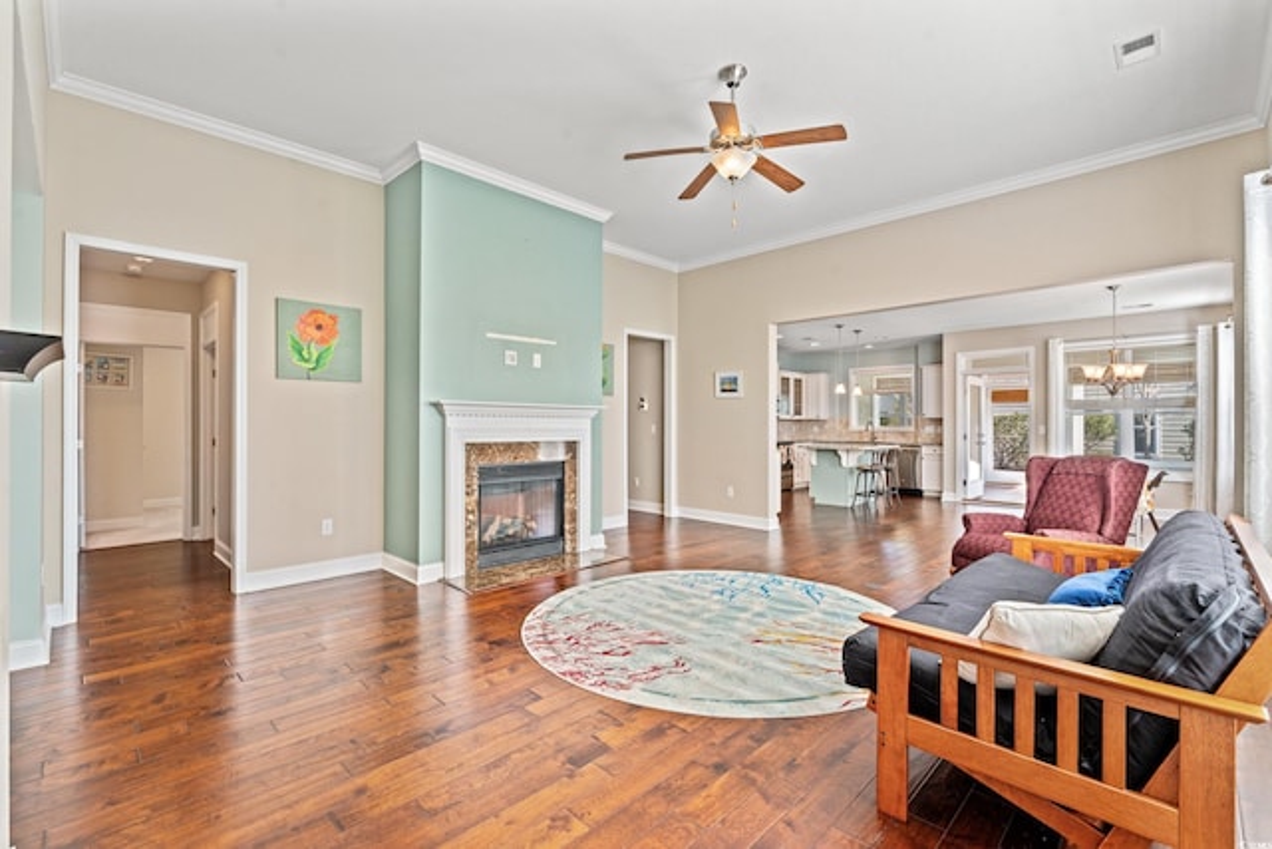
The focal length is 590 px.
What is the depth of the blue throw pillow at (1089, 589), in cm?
207.8
